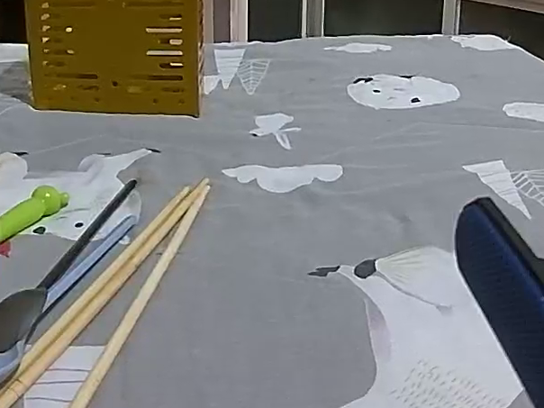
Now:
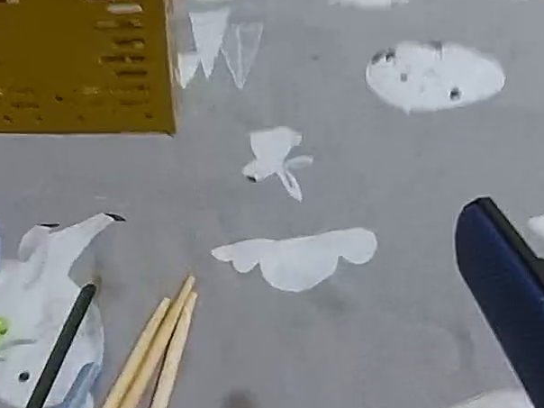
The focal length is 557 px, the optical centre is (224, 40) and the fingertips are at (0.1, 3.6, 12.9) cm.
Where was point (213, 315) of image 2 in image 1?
[219, 200]
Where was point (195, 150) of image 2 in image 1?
[214, 123]
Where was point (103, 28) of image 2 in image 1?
[150, 31]
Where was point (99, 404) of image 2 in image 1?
[131, 240]
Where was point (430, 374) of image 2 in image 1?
[379, 238]
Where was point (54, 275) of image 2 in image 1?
[106, 177]
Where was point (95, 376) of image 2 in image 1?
[132, 224]
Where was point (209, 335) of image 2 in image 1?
[216, 210]
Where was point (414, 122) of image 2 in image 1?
[382, 114]
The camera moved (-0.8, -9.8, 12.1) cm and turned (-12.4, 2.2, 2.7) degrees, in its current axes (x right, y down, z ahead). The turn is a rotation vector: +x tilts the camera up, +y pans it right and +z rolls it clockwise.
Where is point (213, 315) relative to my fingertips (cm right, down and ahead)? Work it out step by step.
Same point in image 1: (219, 200)
Lens distortion: too large to triangulate
Depth ~ 22.7 cm
Right of the camera ~ -0.5 cm
Down from the camera ~ 12.3 cm
From the fingertips = (right, down, depth) - fingertips = (-0.5, 12.3, 22.7) - (0.1, 3.6, 12.9) = (-0.6, 8.7, 9.8) cm
Would closing now pinch that exact spot? no
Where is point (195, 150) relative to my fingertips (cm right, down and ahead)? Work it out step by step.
Same point in image 1: (214, 123)
Lens distortion: small
Without the rotation = (214, 123) rotated by (12.4, -2.2, -2.7) degrees = (194, 3)
Shift in y = 3 - 150 = -147 px
Pixels from centre = 3 - 40 = -37 px
Depth = (focal length * move down - pixels from centre * move ahead) / shift = (557 * (-9.8) - (-37) * 12.1) / (-147) = (-5458.6 - (-447.7)) / (-147) = -5010.9 / (-147) = 34.1 cm
Right of the camera = (x - centre x) * depth / focal length = (195 - 224) * 34.1 / 557 = -1.8 cm
Down from the camera = (y - centre y) * depth / focal length = (150 - 40) * 34.1 / 557 = 6.7 cm
From the fingertips = (right, down, depth) - fingertips = (-1.8, 6.7, 34.1) - (0.1, 3.6, 12.9) = (-1.9, 3.1, 21.2) cm
Would closing now pinch that exact spot? no
